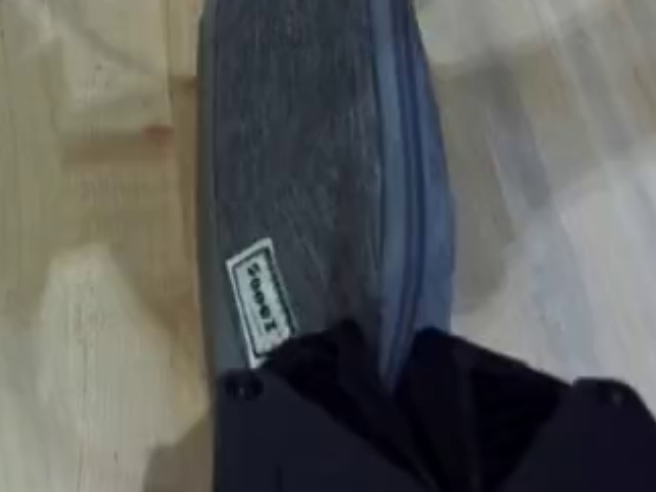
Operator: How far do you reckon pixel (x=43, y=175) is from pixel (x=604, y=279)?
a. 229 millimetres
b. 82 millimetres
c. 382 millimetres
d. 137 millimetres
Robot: a
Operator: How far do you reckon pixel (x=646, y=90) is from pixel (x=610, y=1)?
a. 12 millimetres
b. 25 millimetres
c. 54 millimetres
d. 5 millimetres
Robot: c
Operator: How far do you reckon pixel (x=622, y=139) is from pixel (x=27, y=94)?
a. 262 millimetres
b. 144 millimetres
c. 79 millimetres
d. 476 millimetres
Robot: a
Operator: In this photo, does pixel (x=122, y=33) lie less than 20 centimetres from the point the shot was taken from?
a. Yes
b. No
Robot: b
